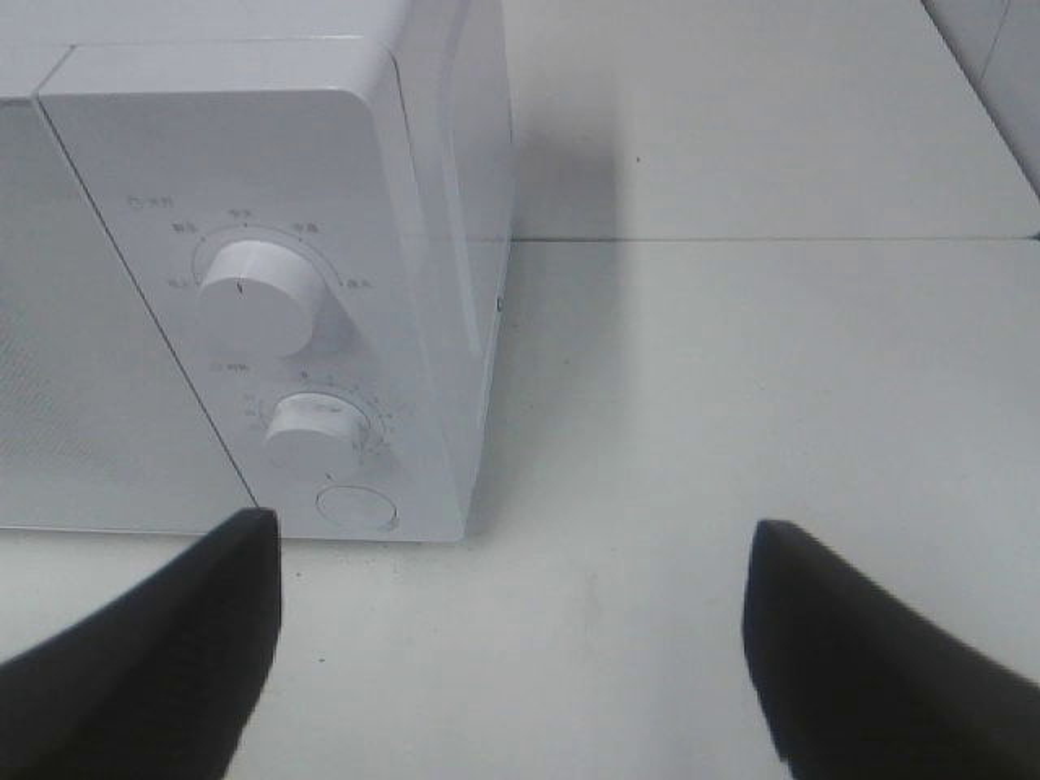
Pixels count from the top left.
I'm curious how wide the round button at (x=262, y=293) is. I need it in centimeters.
3.4
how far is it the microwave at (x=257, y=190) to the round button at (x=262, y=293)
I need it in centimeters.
3.0
